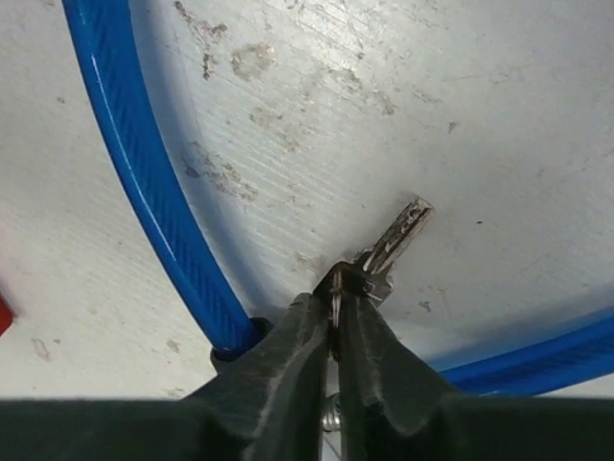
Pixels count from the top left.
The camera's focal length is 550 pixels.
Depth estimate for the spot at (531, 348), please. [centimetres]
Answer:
That's 13.6 centimetres.
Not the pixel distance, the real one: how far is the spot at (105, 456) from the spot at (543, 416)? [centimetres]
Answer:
Around 2.6 centimetres, point to point.
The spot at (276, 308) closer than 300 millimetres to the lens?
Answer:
Yes
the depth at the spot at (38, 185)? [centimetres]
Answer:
The depth is 16.8 centimetres.
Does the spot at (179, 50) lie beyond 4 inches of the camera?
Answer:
Yes
